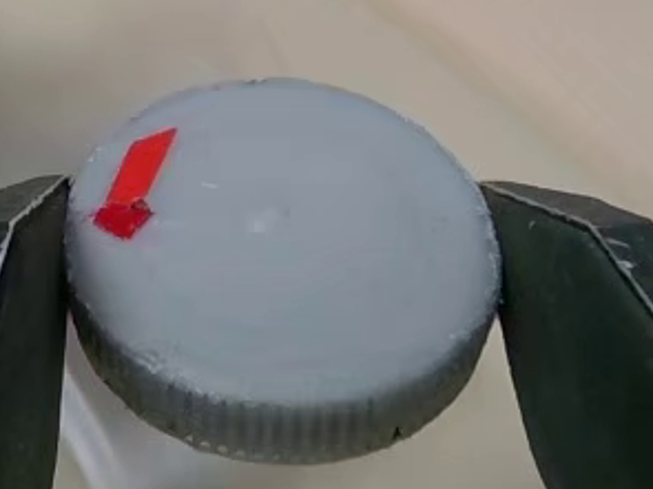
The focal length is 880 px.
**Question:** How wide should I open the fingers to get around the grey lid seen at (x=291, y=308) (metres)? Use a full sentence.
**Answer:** The grey lid seen at (x=291, y=308) is roughly 0.044 metres across.

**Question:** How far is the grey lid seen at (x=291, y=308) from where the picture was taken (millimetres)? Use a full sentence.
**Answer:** From where the picture was taken, the grey lid seen at (x=291, y=308) is about 84 millimetres away.

